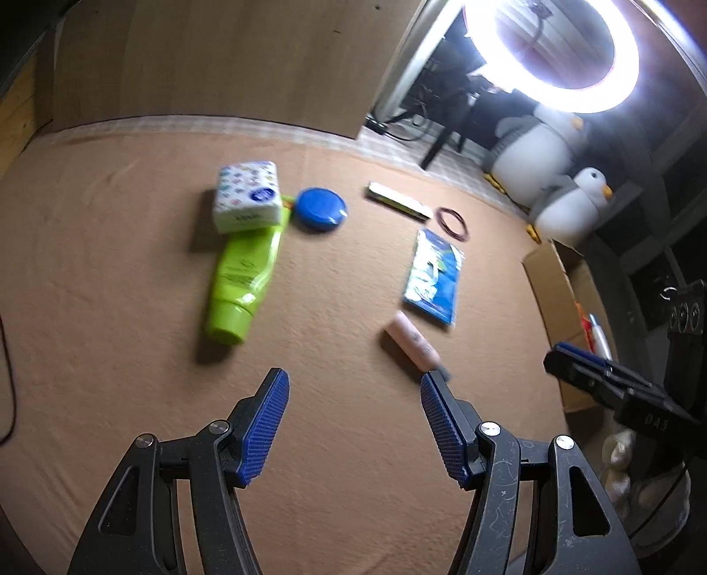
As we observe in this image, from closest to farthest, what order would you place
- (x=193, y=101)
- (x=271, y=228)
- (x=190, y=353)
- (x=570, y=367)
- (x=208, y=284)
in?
(x=570, y=367), (x=190, y=353), (x=208, y=284), (x=271, y=228), (x=193, y=101)

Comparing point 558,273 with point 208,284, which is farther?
point 558,273

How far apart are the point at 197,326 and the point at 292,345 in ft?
0.24

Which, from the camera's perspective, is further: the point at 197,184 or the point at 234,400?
the point at 197,184

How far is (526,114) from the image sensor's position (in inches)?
15.15

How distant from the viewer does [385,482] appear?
0.17 metres

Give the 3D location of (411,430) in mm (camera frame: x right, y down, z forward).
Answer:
(45, 104, 200)

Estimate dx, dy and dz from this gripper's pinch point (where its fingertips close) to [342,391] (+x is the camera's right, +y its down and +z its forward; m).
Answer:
(-0.009, 0.032, 0.064)

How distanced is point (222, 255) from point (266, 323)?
0.07 meters

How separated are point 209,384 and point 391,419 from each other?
138 mm

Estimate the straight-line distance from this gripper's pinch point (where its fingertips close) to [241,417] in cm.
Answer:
6.4

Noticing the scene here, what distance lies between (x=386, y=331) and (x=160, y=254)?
206 mm

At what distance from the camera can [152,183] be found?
0.663 feet

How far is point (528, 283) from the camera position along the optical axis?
1.193 feet

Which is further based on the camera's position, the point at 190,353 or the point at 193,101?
the point at 193,101

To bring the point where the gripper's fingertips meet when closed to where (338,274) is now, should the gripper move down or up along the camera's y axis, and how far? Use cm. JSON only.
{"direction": "up", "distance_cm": 5.9}

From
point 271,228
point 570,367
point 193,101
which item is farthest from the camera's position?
point 193,101

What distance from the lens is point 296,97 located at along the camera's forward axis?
0.29 meters

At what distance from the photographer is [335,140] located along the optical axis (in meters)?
0.34

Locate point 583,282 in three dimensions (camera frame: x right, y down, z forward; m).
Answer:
(0.445, -0.038, 0.391)

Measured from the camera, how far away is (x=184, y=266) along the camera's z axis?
18.7 cm

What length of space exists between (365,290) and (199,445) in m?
0.20

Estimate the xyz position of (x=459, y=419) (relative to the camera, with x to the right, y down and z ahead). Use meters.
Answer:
(0.035, 0.039, 0.080)

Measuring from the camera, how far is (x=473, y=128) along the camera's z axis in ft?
1.59

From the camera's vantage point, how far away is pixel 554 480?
0.05m

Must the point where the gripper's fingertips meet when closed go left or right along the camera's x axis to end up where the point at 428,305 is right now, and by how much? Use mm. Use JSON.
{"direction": "right", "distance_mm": 70}

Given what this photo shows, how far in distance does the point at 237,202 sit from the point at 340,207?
10.8 cm
